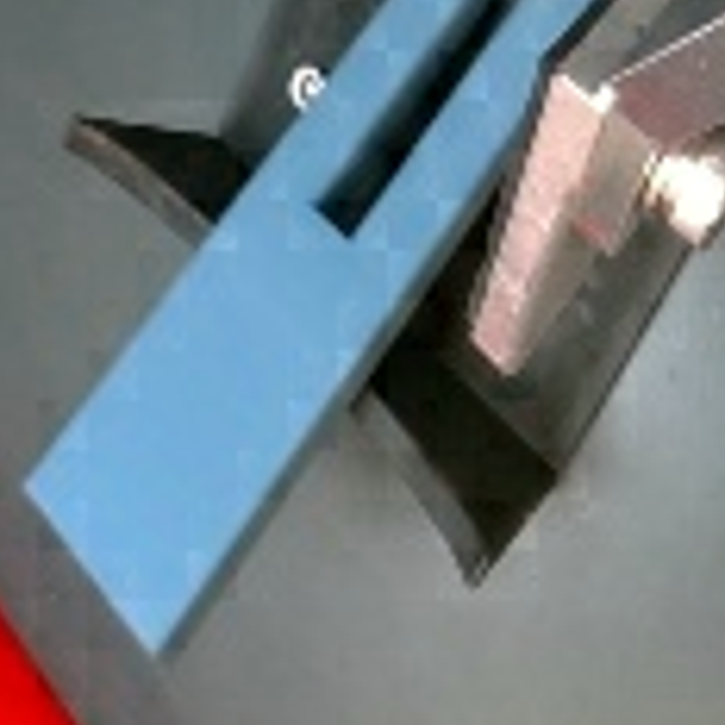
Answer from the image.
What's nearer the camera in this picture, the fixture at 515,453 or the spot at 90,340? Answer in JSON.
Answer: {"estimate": "fixture at 515,453"}
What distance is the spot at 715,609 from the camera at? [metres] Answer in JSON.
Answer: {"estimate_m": 0.26}
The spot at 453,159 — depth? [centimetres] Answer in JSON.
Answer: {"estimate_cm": 22}
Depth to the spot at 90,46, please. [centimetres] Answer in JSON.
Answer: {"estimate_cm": 31}
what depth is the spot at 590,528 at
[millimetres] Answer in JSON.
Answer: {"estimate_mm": 265}
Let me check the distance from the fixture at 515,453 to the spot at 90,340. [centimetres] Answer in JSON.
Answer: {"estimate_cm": 15}
